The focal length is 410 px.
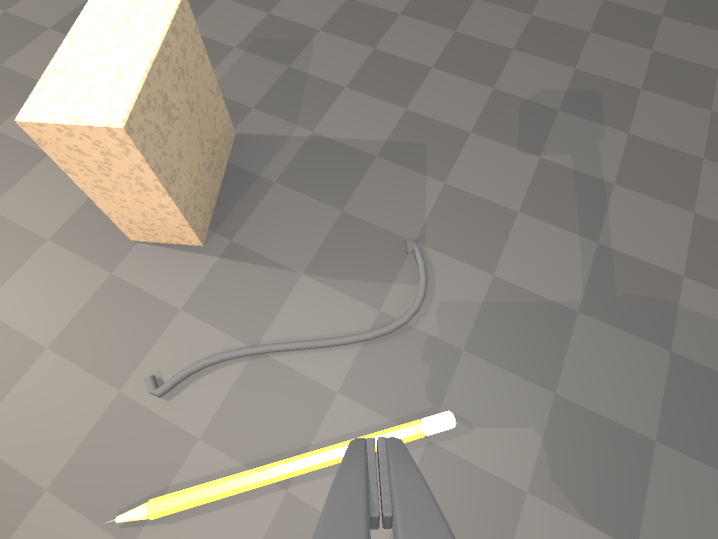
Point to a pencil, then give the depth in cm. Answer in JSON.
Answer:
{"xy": [276, 471], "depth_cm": 16.8}

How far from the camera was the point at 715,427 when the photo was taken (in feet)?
0.601

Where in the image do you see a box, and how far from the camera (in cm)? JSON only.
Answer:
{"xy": [137, 118], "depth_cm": 15.4}

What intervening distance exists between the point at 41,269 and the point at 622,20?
0.424 m

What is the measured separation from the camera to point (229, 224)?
0.229m

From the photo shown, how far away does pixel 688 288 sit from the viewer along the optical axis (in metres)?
0.213

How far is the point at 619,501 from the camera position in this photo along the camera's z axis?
0.170m

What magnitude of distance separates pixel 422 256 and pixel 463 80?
14.4cm

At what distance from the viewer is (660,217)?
0.233m

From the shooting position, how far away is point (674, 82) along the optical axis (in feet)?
0.925

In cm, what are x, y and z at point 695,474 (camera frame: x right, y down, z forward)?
(14.3, 8.7, 17.5)

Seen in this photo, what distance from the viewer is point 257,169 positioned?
24.7 centimetres

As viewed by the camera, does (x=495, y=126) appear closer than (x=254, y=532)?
No

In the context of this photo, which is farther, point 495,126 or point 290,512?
point 495,126

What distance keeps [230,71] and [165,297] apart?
0.170 meters

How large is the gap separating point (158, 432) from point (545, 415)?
0.173m

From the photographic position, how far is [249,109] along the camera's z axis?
0.269m

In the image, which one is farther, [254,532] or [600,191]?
[600,191]

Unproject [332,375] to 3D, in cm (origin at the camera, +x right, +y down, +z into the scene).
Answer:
(-1.2, 5.0, 19.3)
